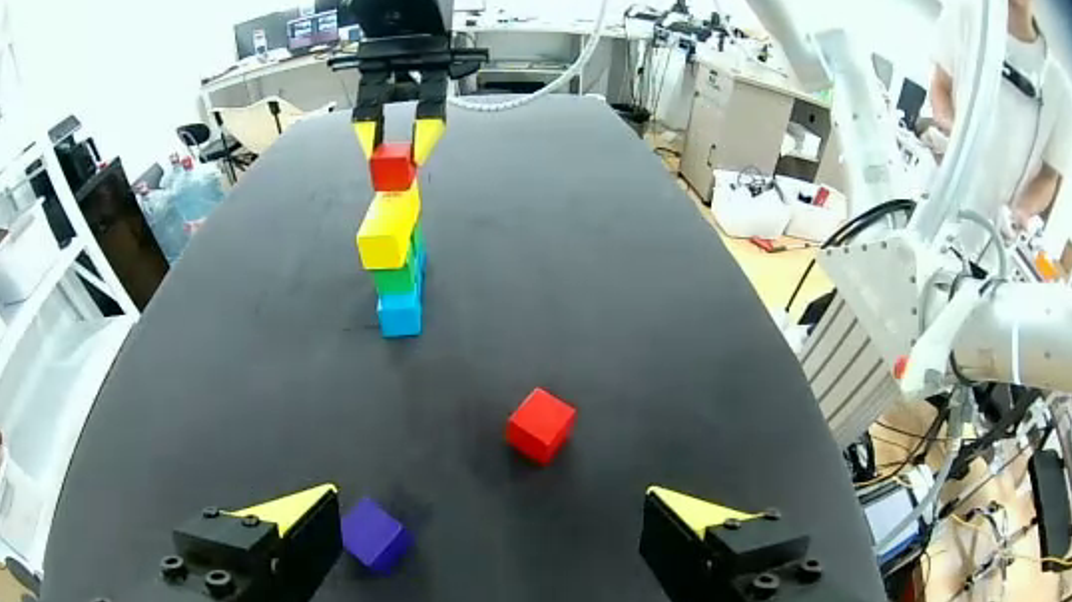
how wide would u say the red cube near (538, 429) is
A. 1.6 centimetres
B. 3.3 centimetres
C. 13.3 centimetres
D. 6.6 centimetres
B. 3.3 centimetres
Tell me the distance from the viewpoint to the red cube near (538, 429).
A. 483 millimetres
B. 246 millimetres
B. 246 millimetres
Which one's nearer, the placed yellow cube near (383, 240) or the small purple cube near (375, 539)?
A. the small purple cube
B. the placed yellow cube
A. the small purple cube
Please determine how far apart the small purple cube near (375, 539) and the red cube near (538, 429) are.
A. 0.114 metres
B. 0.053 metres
A. 0.114 metres
